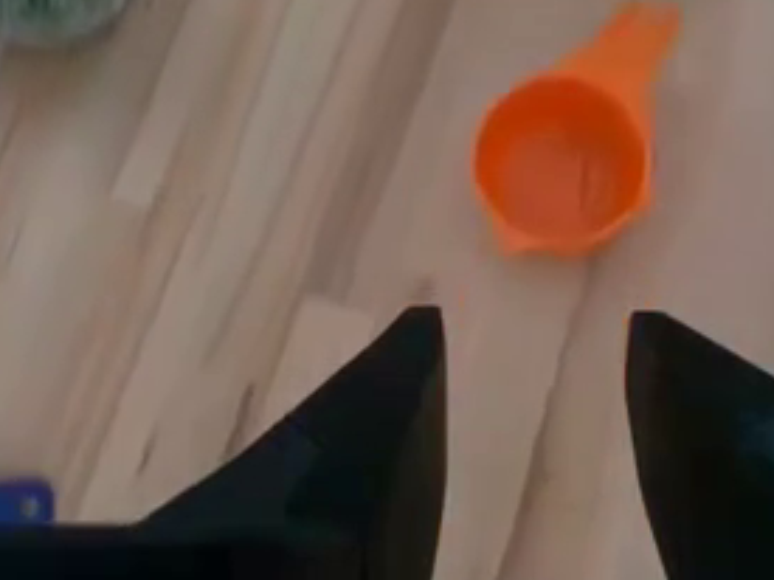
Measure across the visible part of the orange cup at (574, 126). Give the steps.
Physical size: about 8.1 cm
Opposite edges: (487, 112), (650, 139)
Size in pixels = sqrt((650 - 487)^2 + (139 - 112)^2) = 165 px
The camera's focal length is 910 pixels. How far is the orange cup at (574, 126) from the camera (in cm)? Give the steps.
Distance from the camera = focal length * physical size / size in pixels = 910 * 8.1 / 165 = 44.7 cm
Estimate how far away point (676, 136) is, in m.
0.490
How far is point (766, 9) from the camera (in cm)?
50.6
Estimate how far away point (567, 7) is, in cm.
51.0
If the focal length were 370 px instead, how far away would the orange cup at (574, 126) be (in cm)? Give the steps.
Distance from the camera = focal length * physical size / size in pixels = 370 * 8.1 / 165 = 18.2 cm
